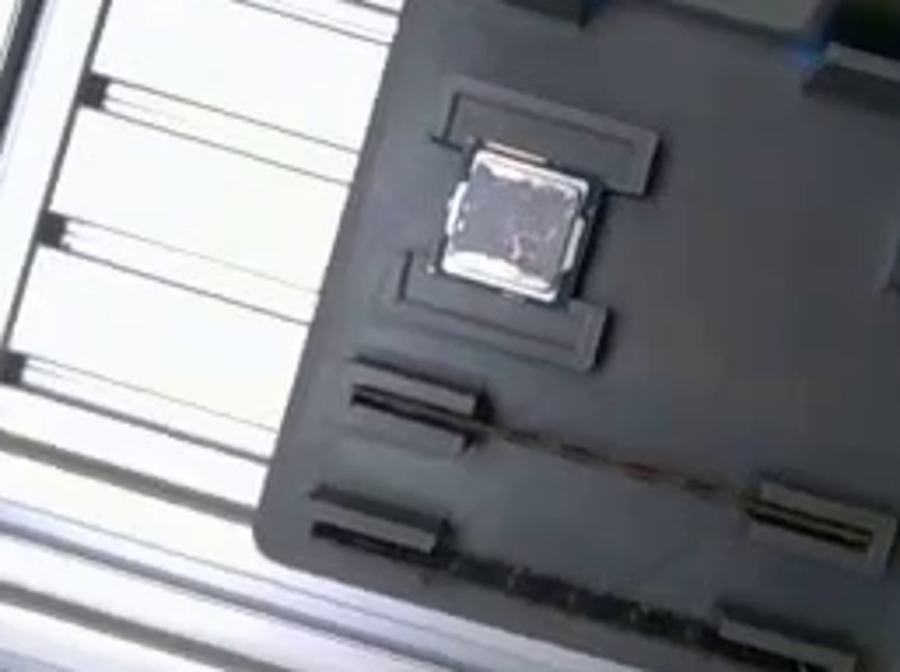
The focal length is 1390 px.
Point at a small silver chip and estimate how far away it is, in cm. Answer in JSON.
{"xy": [516, 218], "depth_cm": 35.4}
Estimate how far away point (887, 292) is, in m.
0.365
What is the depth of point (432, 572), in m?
0.359
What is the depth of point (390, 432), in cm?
35.8
